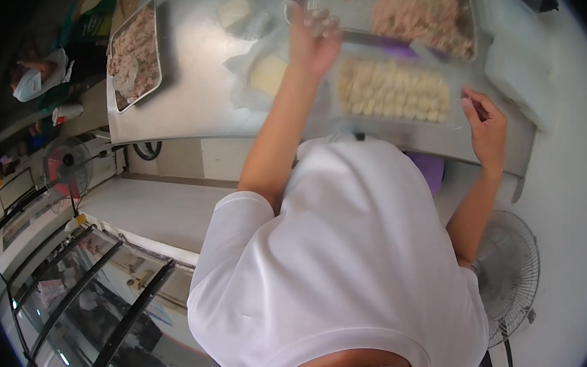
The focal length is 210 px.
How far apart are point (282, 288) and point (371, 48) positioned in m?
0.539

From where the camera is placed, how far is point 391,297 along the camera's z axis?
15.5cm

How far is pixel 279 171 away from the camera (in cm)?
37.3

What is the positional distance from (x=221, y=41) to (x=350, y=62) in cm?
37.5

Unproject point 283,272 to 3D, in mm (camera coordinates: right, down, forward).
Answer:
(-9, 80, 182)

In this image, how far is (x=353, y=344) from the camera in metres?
0.126

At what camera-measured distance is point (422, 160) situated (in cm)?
95.7

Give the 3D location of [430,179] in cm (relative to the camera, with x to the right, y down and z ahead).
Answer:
(74.9, -3.6, 99.4)

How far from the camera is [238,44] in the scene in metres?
0.490

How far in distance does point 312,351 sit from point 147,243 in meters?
1.156

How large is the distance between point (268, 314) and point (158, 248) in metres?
1.019

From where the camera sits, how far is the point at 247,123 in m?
0.600

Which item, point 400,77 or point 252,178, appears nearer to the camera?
point 252,178

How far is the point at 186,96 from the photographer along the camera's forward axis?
23.21 inches

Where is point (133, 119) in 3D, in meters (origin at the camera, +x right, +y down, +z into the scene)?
(-0.647, -0.268, 0.650)

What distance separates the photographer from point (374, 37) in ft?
1.353

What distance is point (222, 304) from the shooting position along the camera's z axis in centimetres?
17.5

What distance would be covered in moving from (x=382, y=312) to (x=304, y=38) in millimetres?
348

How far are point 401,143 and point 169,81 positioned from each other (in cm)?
76.0
